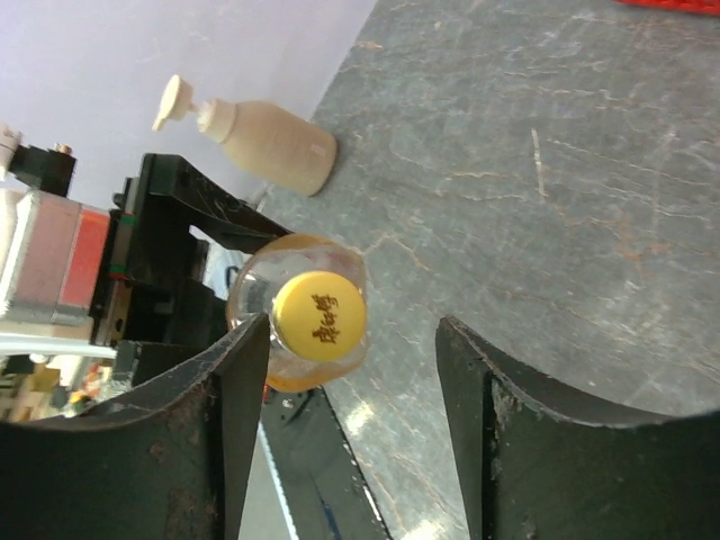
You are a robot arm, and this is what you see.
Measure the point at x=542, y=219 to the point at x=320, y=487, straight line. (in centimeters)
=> Roughly 34.0 centimetres.
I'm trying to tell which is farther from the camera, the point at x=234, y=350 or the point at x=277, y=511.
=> The point at x=277, y=511.
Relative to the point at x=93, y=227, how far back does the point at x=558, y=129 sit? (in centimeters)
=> Roughly 19.7 centimetres.
